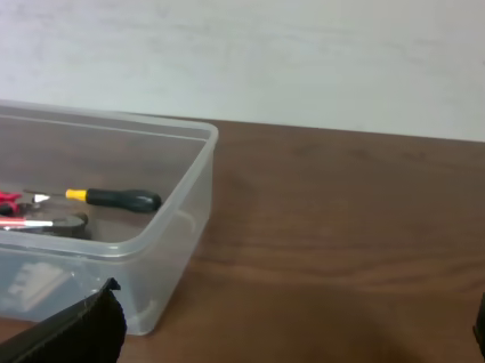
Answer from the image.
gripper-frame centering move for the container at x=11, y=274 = left: 18 centimetres, down: 8 centimetres
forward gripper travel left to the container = 11 centimetres
